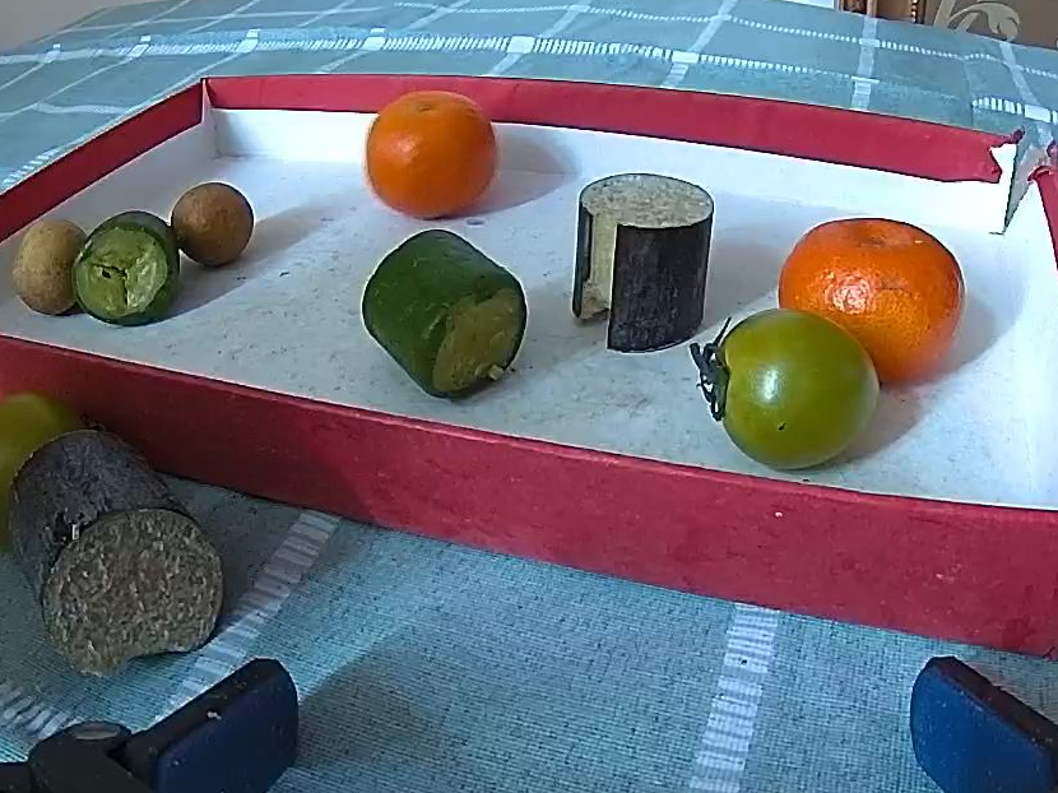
Input: If the tray near <965, 518> stays put, which way does the green tomato near <788, 380> go to reach it, right or left?
Output: right
Input: To drag the tray near <965, 518> across to the green tomato near <788, 380>, does it go up or down in the image?
Output: up
Input: Is the 5 centimeters finger gap wide enough to fit the green tomato near <788, 380>? (yes/no)
Output: yes
Input: Destination is the tray near <965, 518>. Moving the orange near <886, 282> there: closer to the camera or farther from the camera?
Output: closer
Input: Take the orange near <886, 282> as the reference point: in the frame, is the tray near <965, 518> up or down from it?
Output: down
